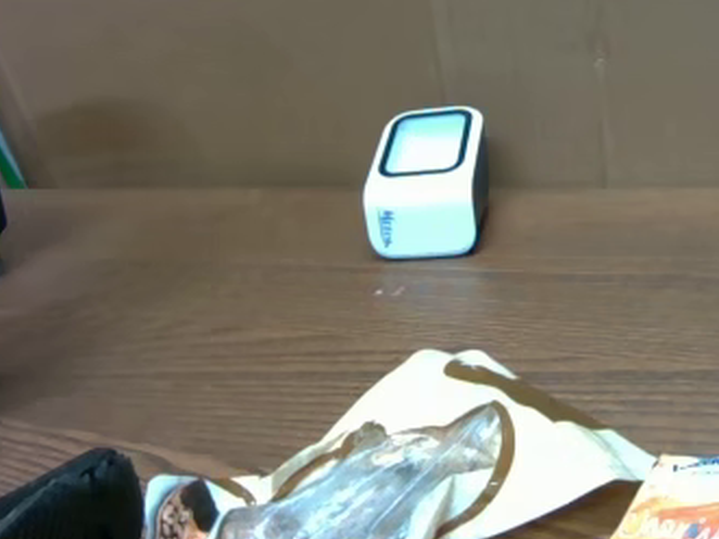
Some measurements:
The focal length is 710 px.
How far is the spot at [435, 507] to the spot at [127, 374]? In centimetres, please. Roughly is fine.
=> About 29 centimetres.
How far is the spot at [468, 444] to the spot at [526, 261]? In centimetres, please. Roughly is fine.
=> About 24 centimetres.
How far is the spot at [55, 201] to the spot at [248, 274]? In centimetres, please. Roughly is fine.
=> About 44 centimetres.
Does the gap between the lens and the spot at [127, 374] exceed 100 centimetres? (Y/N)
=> N
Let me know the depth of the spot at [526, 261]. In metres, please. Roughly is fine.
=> 0.53 metres, roughly.
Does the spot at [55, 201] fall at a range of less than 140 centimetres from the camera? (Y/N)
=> Y
